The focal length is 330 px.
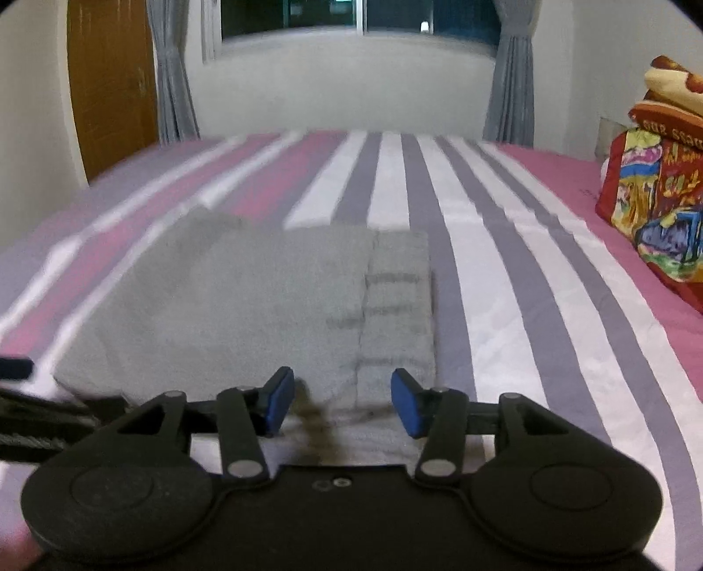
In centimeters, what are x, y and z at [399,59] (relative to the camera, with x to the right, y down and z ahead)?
(27.5, -131.9, 139.2)

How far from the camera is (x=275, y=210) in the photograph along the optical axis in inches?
17.64

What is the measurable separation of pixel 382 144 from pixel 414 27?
3.971 ft

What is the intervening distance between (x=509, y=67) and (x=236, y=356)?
1.88 meters

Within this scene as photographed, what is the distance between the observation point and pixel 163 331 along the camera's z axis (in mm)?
238

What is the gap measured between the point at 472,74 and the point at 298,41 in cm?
98.0

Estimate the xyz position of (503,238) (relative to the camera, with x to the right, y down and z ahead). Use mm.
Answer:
(204, -86, 392)

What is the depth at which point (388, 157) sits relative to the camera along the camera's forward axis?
69.1 centimetres

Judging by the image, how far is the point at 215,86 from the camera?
58.98 inches

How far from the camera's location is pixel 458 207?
463 mm

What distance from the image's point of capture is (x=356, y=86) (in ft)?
4.93

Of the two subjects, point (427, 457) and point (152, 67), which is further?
point (152, 67)

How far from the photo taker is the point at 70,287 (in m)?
0.31

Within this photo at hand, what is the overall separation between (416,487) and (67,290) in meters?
0.46

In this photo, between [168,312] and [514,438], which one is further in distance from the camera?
[168,312]

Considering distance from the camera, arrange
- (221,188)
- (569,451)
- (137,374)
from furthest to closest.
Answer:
1. (221,188)
2. (137,374)
3. (569,451)

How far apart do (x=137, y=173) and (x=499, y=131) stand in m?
1.69

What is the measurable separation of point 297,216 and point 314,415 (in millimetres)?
311

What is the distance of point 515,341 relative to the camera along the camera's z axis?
0.821 ft

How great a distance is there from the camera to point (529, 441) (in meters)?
0.06

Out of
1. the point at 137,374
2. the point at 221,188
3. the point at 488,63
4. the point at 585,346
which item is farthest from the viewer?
the point at 488,63

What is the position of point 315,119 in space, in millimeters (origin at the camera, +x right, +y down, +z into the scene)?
(-187, -1037, 1630)

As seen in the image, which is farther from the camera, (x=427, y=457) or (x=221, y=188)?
(x=221, y=188)
